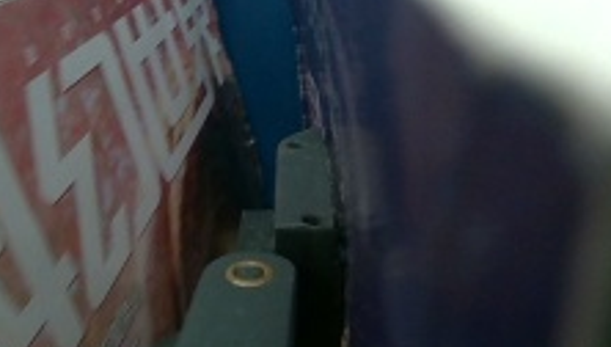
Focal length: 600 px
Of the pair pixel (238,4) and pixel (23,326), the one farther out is pixel (238,4).
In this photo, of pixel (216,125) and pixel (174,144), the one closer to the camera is pixel (174,144).
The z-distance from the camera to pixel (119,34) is 12.9 centimeters.
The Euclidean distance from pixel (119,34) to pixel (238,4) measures 8.5 centimeters.
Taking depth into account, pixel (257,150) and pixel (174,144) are 7.4 centimeters apart.
